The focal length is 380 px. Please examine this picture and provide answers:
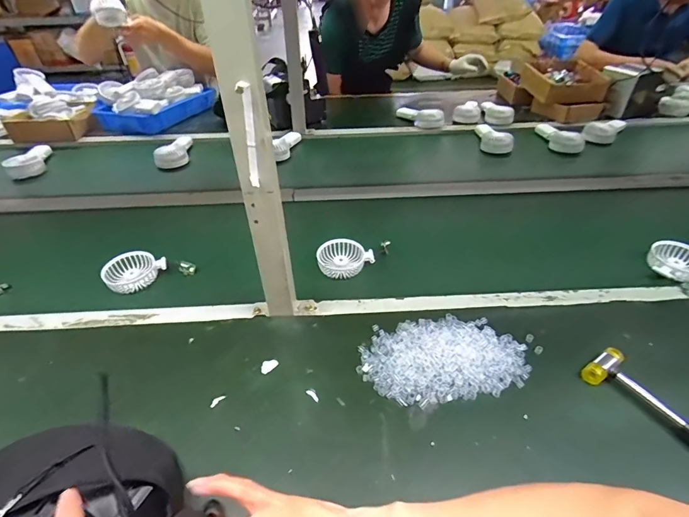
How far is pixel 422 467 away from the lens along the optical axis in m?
0.44

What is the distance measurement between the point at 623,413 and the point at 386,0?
1.30 m

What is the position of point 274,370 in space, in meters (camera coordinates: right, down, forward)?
(-0.098, 0.157, 0.531)

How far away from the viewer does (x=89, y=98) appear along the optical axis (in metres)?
1.37

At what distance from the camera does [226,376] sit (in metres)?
0.53

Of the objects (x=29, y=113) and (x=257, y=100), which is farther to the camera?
(x=29, y=113)

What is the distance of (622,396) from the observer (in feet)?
1.60

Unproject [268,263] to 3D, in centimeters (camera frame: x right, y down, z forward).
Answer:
(-10.7, 0.8, 53.3)

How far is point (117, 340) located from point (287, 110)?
864 mm

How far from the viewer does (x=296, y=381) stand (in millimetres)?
517

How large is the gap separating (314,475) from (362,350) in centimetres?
17.5

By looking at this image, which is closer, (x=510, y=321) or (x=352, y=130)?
(x=510, y=321)

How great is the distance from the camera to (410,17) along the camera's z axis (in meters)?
1.45

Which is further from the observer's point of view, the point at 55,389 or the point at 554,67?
the point at 554,67

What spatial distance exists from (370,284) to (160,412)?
738 mm

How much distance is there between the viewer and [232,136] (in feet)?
1.39

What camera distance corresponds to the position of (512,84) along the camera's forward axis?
1460 mm

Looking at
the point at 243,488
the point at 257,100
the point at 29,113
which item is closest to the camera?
the point at 243,488

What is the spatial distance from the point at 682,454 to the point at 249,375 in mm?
536

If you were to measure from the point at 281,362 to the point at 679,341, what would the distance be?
1.899 feet

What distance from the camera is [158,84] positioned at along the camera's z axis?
1.25 metres

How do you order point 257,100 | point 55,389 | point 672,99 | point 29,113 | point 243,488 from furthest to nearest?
point 672,99
point 29,113
point 55,389
point 257,100
point 243,488

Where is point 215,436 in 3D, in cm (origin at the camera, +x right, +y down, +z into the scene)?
(-15.8, 21.8, 46.4)
